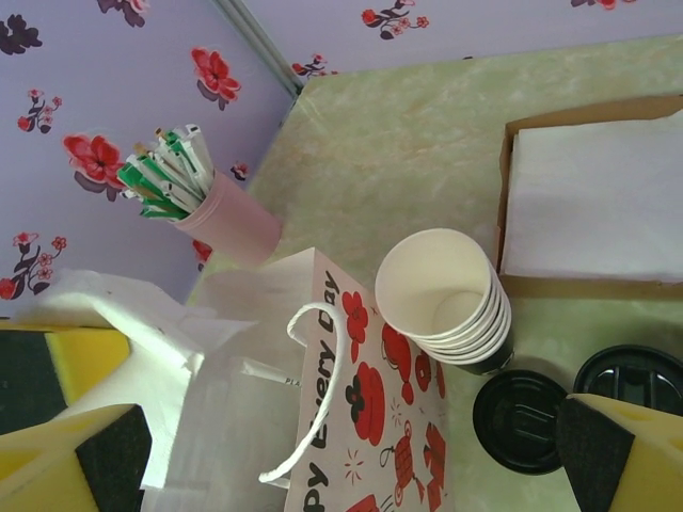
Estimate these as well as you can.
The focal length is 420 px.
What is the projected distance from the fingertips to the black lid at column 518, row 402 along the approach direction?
22.8 centimeters

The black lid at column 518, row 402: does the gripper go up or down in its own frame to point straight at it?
down

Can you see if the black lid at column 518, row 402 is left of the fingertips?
nope

